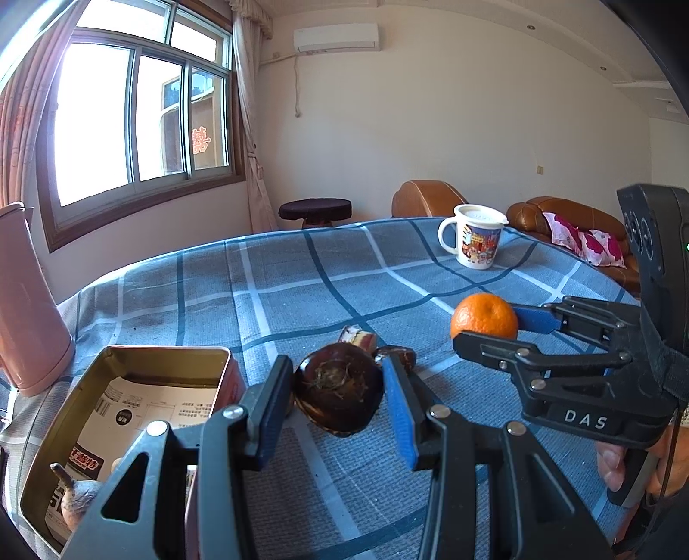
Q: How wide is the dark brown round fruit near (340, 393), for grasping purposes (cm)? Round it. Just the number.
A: 4
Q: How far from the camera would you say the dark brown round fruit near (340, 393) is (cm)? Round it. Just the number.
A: 11
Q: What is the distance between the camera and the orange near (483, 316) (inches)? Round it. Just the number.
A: 6
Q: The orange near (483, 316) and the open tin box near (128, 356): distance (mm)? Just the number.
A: 294
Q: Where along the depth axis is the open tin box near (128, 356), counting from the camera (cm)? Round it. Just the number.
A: 19
